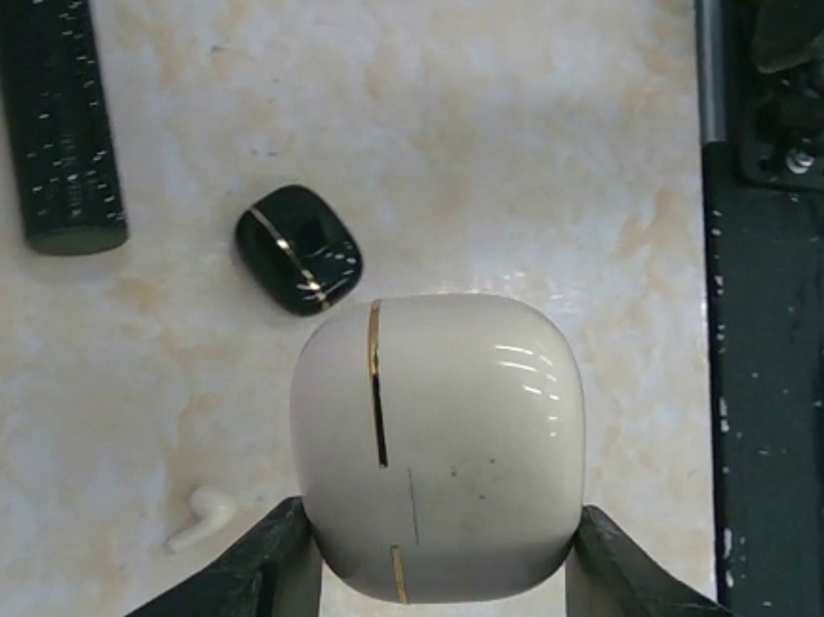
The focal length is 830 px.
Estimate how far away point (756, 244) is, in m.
0.432
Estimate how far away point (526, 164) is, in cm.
40.3
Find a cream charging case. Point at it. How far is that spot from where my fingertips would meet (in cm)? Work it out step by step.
Where the fingertips would meet: pixel (439, 528), depth ≈ 14.9 cm
Cream charging case: pixel (434, 381), depth ≈ 11.4 cm
Forward = object depth - fingertip depth = 11.4 - 14.9 = -3.5 cm
Right of the fingertips ≈ -0.1 cm
Down from the fingertips ≈ -2.5 cm
Straight-line distance = √(forward² + right² + down²) = √((-3.5)² + (-0.1)² + (-2.5)²) = 4.3 cm
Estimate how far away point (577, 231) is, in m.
0.407
